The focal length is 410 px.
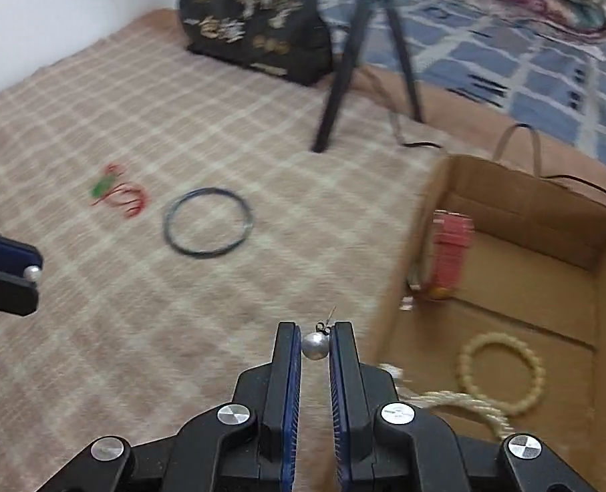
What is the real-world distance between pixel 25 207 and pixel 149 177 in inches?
5.03

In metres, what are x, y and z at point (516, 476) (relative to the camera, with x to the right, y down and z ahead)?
(0.038, 0.042, 0.058)

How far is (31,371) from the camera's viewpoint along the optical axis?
0.221m

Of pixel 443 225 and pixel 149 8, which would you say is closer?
pixel 443 225

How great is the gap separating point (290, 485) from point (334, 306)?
19.6 cm

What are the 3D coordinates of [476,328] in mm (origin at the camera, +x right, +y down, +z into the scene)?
(114, 55, 253)

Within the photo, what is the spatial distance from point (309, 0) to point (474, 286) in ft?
1.154

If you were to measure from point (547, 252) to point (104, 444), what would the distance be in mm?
331

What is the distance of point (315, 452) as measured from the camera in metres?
0.203

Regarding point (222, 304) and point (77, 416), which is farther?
point (222, 304)

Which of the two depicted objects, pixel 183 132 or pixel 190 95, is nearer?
pixel 183 132

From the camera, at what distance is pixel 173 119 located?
413mm

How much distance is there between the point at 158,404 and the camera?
0.713ft

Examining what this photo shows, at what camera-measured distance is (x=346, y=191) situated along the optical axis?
0.344 m

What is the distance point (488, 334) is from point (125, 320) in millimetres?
240

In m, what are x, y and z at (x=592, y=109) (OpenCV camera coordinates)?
(0.490, -0.227, 0.543)

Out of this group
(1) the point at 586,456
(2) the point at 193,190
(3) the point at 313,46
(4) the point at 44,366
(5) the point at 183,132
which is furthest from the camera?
(3) the point at 313,46

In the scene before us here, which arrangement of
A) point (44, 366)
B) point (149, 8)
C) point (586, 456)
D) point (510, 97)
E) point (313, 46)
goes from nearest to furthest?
point (586, 456) → point (44, 366) → point (313, 46) → point (510, 97) → point (149, 8)

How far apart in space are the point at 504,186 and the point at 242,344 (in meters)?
0.221

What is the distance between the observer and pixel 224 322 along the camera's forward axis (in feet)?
0.846

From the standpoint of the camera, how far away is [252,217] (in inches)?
12.65

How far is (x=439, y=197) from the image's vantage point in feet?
1.010

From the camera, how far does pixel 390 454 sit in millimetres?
73
